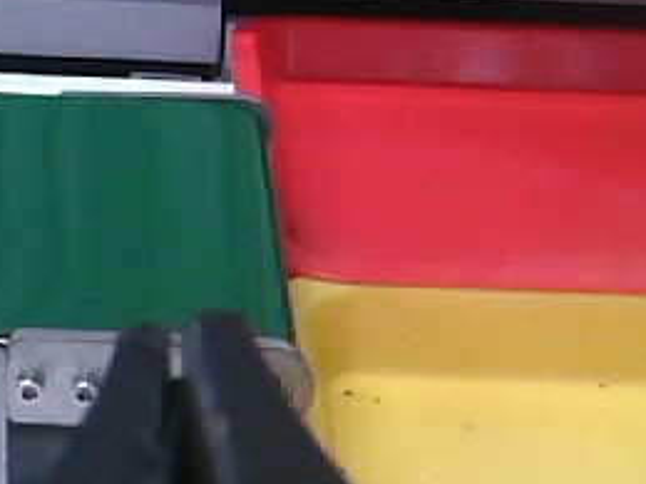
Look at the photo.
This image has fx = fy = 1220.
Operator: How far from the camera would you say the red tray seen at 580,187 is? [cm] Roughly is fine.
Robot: About 57 cm
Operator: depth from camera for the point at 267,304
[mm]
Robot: About 348 mm
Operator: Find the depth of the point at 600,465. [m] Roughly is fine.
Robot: About 0.41 m
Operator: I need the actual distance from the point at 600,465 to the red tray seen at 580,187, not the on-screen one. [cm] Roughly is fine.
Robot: About 19 cm
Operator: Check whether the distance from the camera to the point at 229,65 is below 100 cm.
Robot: Yes
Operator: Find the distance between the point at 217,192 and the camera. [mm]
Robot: About 398 mm
